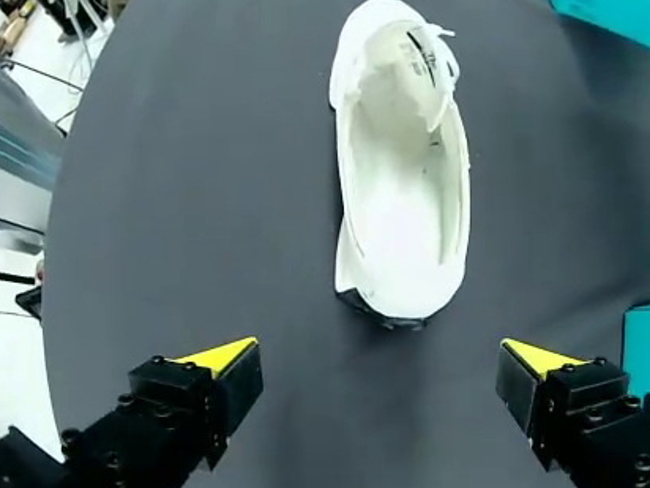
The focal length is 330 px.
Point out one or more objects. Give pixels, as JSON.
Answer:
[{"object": "shoe", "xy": [403, 168]}]

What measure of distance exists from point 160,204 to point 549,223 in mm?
367

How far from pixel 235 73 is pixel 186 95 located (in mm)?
59

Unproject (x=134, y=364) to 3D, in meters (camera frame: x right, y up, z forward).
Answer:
(-0.192, -0.118, 0.274)

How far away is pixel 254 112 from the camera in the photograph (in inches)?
11.69

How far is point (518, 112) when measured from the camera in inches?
10.59

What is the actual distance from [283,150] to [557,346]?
1.001ft

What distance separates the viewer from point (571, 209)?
0.816ft

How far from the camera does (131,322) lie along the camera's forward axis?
0.280 metres

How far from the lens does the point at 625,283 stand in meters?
0.230

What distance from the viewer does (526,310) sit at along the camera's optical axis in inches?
9.52

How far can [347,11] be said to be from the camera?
0.308 metres

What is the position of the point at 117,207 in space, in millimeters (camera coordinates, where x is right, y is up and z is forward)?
(-222, 34, 300)

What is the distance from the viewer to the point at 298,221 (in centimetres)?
27.5

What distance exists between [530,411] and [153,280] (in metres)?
0.304

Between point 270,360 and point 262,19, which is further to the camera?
point 262,19

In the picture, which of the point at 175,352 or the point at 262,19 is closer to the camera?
the point at 175,352

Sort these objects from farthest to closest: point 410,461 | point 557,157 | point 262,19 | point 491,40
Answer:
point 262,19
point 491,40
point 557,157
point 410,461
